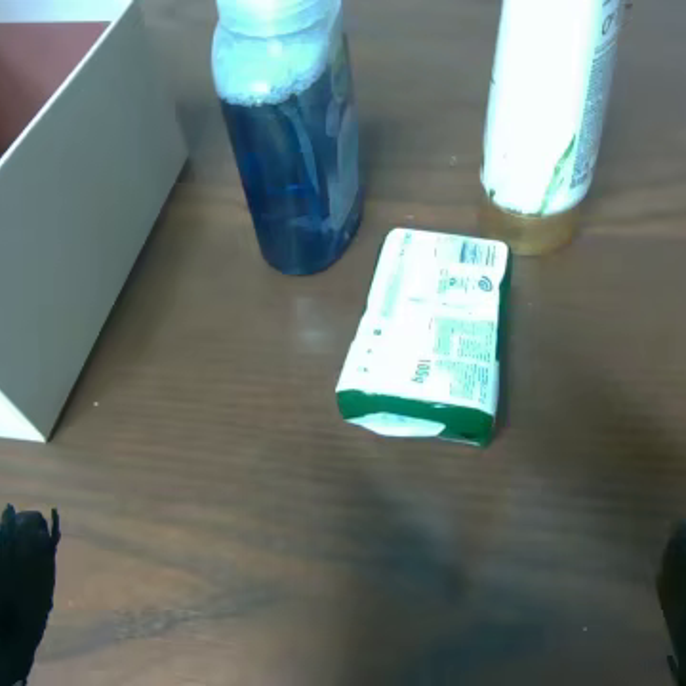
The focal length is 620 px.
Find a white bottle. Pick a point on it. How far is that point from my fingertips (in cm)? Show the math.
Where the fingertips would meet: pixel (351, 567), depth ≈ 9.5 cm
White bottle: pixel (555, 58), depth ≈ 21.8 cm
Forward = object depth - fingertip depth = 21.8 - 9.5 = 12.3 cm
Right of the fingertips ≈ 7.2 cm
Down from the fingertips ≈ -13.5 cm
Straight-line distance = sqrt(forward^2 + right^2 + down^2) = sqrt(12.3^2 + 7.2^2 + (-13.5)^2) = 19.6 cm
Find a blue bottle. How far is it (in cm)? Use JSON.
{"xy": [284, 84], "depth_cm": 22.0}
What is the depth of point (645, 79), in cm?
37.0
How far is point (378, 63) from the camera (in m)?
0.405
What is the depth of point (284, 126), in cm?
23.0
